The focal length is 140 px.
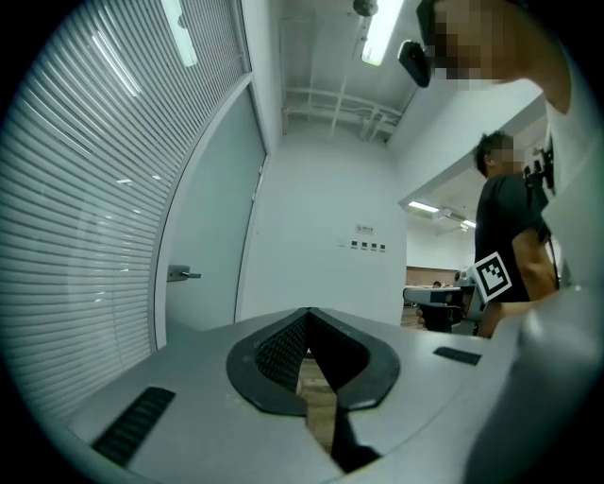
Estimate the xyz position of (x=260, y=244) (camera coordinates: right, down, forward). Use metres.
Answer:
(-0.477, 0.042, 1.561)

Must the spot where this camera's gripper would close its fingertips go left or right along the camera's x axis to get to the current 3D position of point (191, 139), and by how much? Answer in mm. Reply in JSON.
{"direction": "left", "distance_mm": 477}

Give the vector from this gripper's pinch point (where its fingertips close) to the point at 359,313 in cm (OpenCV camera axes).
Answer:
(65.1, 81.0, 141.2)

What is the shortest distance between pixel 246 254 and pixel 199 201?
31.10 inches

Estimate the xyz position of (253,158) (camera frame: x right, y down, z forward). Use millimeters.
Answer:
(-474, -780, 1201)

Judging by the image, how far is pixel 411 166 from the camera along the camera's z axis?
1.553 metres

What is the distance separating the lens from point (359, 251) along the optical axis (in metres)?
1.644

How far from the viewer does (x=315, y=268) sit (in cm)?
157.2

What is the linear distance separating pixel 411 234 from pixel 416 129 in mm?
3146

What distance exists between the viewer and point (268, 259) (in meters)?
1.542

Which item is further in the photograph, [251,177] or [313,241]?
[313,241]

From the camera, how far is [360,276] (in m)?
1.597

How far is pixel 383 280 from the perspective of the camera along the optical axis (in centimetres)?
160.7

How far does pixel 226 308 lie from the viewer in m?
1.070

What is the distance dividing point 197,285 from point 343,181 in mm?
1904

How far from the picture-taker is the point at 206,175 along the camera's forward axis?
0.643 metres

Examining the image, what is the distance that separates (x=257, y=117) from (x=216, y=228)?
3.411ft

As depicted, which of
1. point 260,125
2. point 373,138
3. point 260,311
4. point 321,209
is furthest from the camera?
point 373,138

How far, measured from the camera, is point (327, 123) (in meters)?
2.003

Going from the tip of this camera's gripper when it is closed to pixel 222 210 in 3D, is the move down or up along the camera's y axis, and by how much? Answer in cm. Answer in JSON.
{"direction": "up", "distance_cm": 25.9}

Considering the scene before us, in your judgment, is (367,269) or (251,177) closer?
(251,177)

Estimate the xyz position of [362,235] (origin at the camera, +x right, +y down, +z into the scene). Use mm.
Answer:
(732, -59, 1682)

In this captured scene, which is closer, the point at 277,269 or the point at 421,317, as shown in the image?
the point at 421,317

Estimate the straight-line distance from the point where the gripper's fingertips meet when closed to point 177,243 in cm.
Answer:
71.5

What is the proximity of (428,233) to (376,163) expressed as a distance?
357.4cm

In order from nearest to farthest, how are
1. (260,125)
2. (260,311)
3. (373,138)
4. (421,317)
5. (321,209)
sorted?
1. (421,317)
2. (260,125)
3. (260,311)
4. (321,209)
5. (373,138)

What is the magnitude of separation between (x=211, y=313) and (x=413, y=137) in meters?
2.949
